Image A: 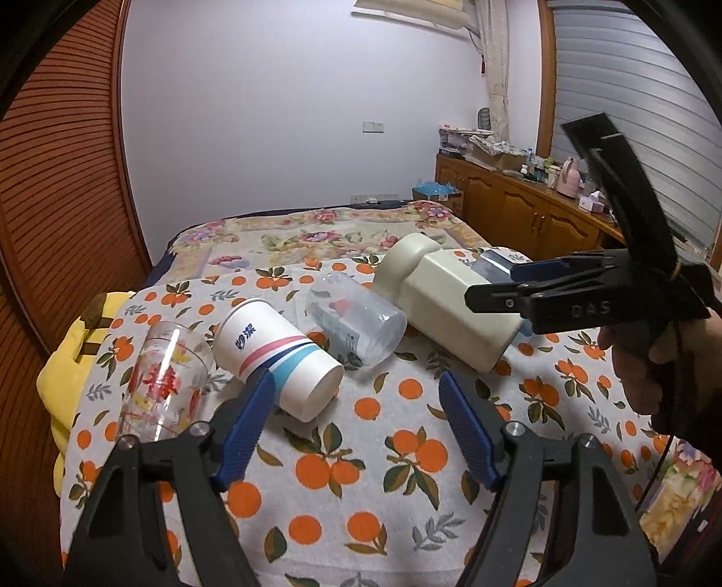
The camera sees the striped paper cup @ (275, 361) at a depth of 17.6cm.
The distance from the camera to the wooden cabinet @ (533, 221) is 132.6cm.
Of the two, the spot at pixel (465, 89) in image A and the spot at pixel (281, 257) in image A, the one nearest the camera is the spot at pixel (281, 257) in image A.
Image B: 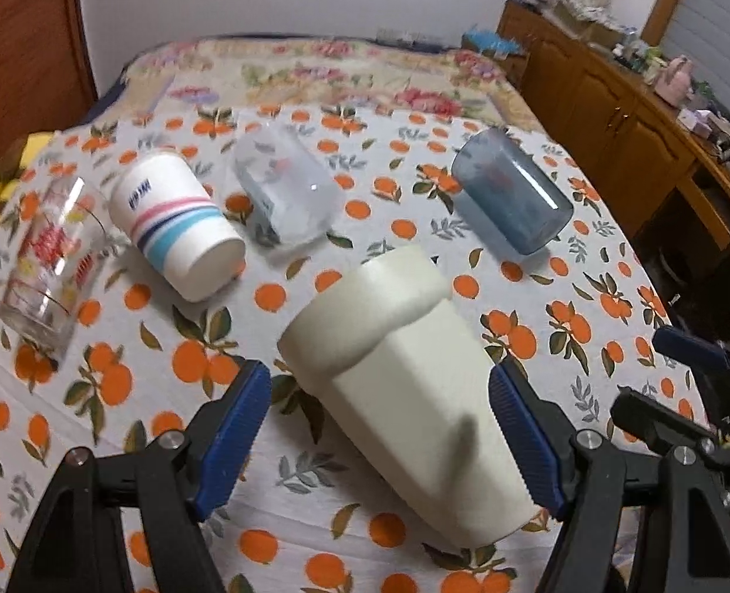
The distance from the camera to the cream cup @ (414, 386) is 13.6cm.
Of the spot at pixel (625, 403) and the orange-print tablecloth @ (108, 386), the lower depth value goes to the spot at pixel (625, 403).
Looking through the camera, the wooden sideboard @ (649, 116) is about 93.6cm away.
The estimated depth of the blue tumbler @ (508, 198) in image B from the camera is 26.2cm.
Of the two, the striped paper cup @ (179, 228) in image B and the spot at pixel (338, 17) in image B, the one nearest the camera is the striped paper cup @ (179, 228) in image B.
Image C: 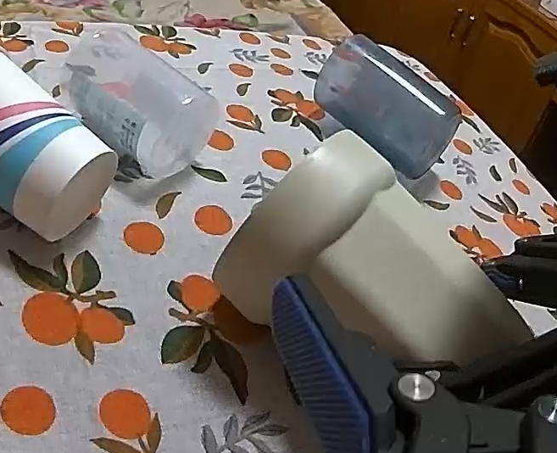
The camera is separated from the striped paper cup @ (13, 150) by 19.6cm.
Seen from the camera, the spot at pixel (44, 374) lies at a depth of 18.5cm.
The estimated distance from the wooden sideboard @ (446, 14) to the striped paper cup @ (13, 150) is 166.9cm.
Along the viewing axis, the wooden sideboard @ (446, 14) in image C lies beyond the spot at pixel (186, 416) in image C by 137.6cm.
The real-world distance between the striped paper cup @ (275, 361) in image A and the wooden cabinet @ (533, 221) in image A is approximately 164.0cm.
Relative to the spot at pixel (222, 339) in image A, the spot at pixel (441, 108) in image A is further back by 164.7cm.
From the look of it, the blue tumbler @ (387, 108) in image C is 35.3cm from the camera.
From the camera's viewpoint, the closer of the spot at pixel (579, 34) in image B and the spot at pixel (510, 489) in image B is the spot at pixel (510, 489) in image B.
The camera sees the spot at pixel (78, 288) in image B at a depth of 18.7cm.
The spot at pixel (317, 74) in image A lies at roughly 147.0cm from the camera.
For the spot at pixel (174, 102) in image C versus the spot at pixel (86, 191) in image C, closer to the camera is the spot at pixel (86, 191) in image C.
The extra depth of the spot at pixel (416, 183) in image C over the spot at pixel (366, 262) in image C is 19.5cm.
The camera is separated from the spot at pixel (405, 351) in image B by 13.8cm.
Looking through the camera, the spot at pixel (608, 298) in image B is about 28.4cm away.
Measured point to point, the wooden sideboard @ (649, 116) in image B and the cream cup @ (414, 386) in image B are 151.8cm apart.
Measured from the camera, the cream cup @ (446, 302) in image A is 22.4cm away.
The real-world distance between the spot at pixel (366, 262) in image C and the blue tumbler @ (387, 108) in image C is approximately 19.5cm.
